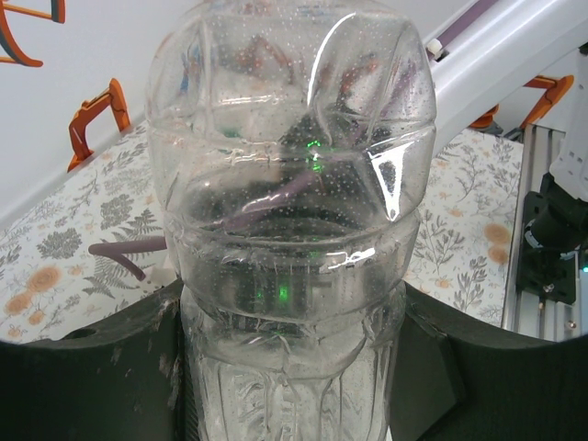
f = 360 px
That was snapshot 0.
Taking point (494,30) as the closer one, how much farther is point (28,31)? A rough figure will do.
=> 33cm
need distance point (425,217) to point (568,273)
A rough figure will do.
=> 20cm
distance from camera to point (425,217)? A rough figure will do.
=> 57cm
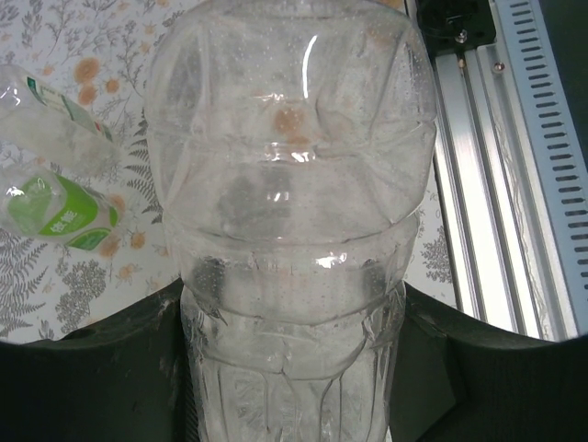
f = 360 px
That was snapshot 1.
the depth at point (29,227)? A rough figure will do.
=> 32cm
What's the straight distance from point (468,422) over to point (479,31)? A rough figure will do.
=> 42cm
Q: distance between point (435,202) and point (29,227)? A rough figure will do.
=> 38cm
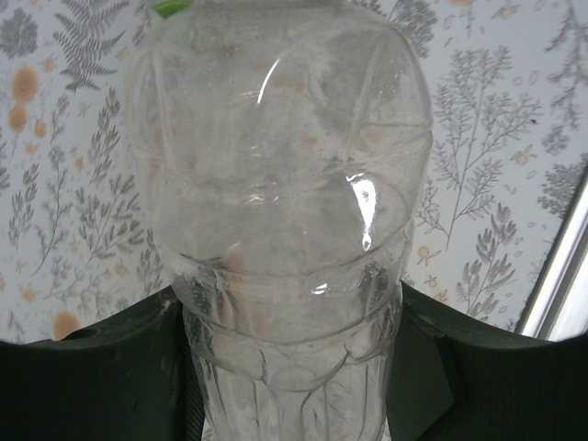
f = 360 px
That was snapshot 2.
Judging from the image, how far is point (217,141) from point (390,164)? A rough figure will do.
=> 15cm
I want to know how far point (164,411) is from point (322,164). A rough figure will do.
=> 23cm
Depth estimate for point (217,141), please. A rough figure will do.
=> 29cm
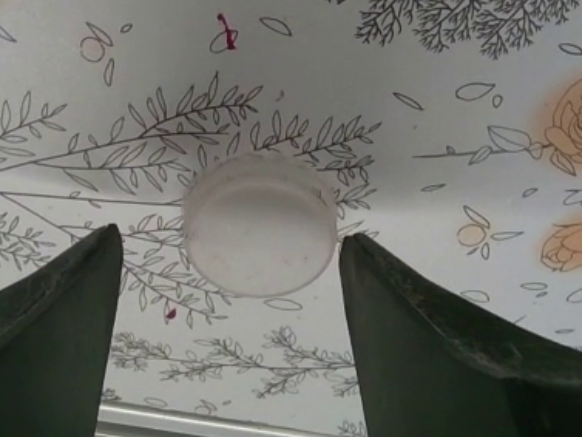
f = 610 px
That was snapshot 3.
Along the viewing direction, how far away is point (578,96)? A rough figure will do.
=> 15cm
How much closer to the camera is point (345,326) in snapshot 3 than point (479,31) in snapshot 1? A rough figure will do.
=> 18cm
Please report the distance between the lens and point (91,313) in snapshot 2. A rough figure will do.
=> 41cm
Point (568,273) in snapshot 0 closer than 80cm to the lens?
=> Yep
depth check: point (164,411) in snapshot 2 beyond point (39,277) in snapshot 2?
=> Nope
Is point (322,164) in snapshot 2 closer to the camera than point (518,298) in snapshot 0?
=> Yep
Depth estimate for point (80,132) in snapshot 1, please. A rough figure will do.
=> 38cm
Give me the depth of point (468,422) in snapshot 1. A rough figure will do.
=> 7cm
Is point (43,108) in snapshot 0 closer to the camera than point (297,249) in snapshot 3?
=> Nope
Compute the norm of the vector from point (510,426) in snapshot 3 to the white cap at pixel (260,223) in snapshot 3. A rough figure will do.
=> 10cm
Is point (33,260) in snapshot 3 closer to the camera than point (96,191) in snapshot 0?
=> Yep
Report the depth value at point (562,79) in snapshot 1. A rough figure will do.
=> 35cm
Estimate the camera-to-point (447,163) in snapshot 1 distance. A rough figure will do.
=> 36cm
